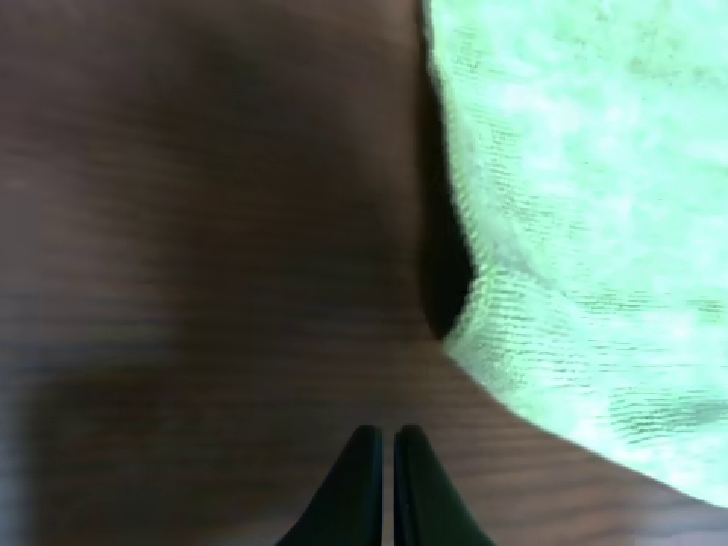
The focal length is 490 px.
(1) what depth is the surface at column 276, row 472 at
Roughly is fine. Don't use digits.
Solution: Eleven centimetres.
(2) what depth is the surface at column 367, row 483 at
Roughly is fine. Don't use digits.
Solution: Seven centimetres.
(3) what depth is the surface at column 448, row 117 at
Roughly is fine. Don't use digits.
Solution: Thirteen centimetres.
(4) what depth is the surface at column 275, row 466 at
Roughly is fine. Don't use digits.
Solution: Eleven centimetres.
(5) what depth is the surface at column 225, row 486 at
Roughly is fine. Don't use digits.
Solution: Eleven centimetres.
(6) what depth is the surface at column 59, row 222 at
Roughly is fine. Don't use digits.
Solution: Ten centimetres.
